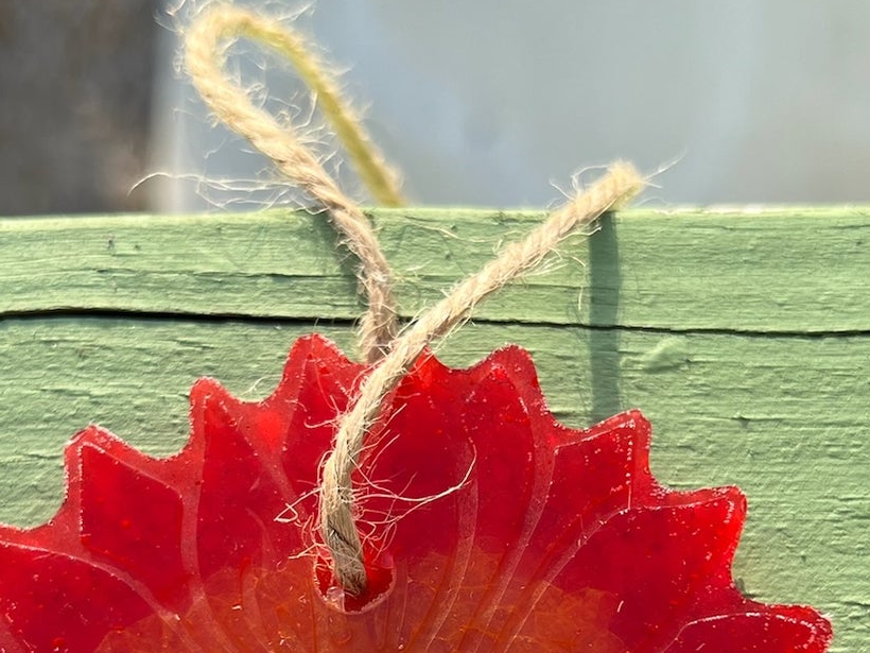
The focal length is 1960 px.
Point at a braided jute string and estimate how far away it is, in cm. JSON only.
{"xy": [365, 241], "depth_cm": 18.1}
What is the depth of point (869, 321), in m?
0.19
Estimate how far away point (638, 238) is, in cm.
18.9
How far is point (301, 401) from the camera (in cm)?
17.1
